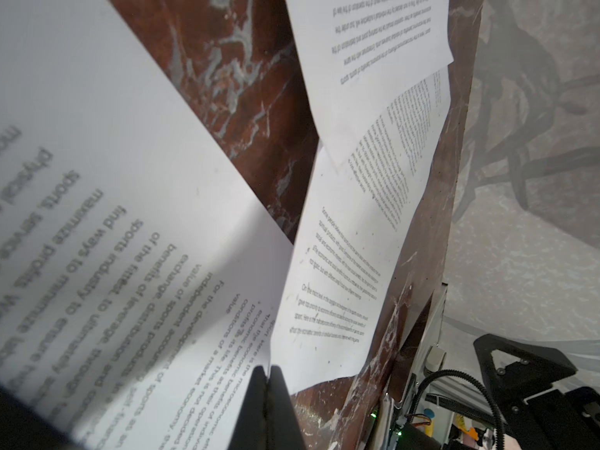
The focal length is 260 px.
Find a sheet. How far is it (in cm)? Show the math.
Position in the image: (363, 199)
Edge pixels: (308, 387), (391, 101)
Apparent span = √((391 − 308)² + (387 − 101)²) = 298 px
True span ≈ 18.9 cm
Depth = focal length × true span ÷ apparent span = 260 × 18.9 ÷ 298 = 16.5 cm
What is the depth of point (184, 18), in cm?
7.4
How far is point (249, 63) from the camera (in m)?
0.09
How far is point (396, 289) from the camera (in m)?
0.29
